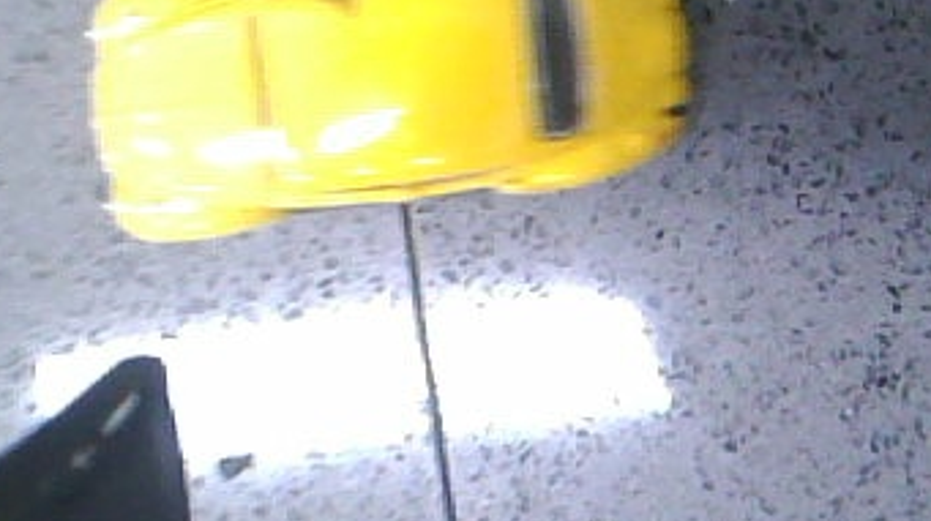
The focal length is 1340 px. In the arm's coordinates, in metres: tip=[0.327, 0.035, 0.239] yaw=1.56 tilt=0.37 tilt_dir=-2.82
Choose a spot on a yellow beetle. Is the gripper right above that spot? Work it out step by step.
Yellow beetle: pixel (517, 61)
Going straight down, the gripper lands at: (685, 230)
Offset right in the image: about -0.025 m
Offset up in the image: about 0.032 m
Image right, in the arm's axes = (cos(yaw), sin(yaw)) = (cos(1.56), sin(1.56)) = (0.011, 1.000)
Image up, in the arm's axes = (-sin(yaw), cos(yaw)) = (-1.000, 0.011)
Move = offset right * image right + offset up * image up = -0.025 * (0.011, 1.000) + 0.032 * (-1.000, 0.011) = (-0.032, -0.025) m
New position = tip + move = (0.327, 0.035) + (-0.032, -0.025) = (0.295, 0.010) m
Distance to move = sqrt((-0.032)^2 + (-0.025)^2) = 0.041 m
Lined up (within 0.02 m)? 0.041 >= 0.02, so no
